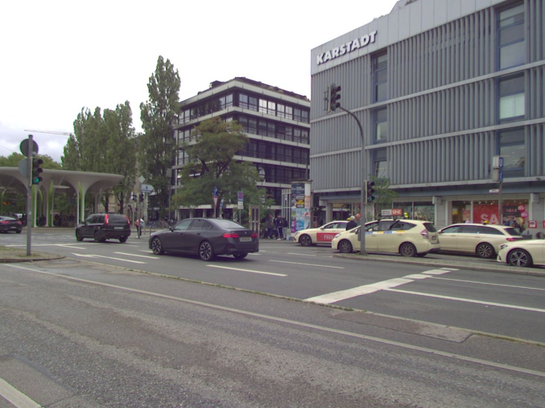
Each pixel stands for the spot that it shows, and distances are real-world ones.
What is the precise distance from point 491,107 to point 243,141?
752 inches

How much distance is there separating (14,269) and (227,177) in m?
22.5

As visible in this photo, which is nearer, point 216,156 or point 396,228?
point 396,228

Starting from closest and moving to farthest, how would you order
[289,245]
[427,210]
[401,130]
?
[289,245] → [401,130] → [427,210]

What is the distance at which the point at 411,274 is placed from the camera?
35.2ft

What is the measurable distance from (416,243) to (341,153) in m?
27.3

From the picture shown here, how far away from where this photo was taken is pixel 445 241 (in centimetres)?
1906

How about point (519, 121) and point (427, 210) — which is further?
point (427, 210)

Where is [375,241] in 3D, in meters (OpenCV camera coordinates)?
(4.37, 1.58, 17.31)

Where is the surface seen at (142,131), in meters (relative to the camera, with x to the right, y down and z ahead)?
(-22.19, -12.04, 66.58)

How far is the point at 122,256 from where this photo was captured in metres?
14.0

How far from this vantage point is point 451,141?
34645 mm

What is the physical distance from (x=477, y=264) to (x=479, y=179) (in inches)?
847

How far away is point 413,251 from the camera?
16.3 meters

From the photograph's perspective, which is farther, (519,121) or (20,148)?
(519,121)

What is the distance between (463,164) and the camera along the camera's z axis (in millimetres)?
33625

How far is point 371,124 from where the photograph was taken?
40613mm

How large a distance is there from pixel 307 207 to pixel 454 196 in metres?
15.6

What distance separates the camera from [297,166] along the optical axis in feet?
226

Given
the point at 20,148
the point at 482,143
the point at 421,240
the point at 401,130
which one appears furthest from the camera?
the point at 401,130

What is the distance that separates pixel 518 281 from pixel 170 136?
62.6 meters

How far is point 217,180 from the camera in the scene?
29.7 m

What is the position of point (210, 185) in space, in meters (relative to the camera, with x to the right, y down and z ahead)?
(-4.75, -1.39, 29.98)
